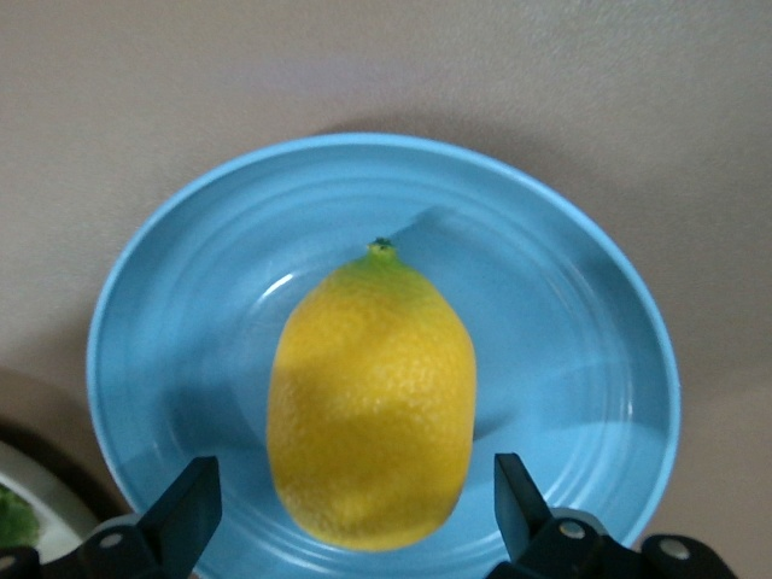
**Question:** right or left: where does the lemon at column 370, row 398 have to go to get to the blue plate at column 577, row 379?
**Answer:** right

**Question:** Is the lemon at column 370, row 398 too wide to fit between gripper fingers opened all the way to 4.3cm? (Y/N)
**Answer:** Y

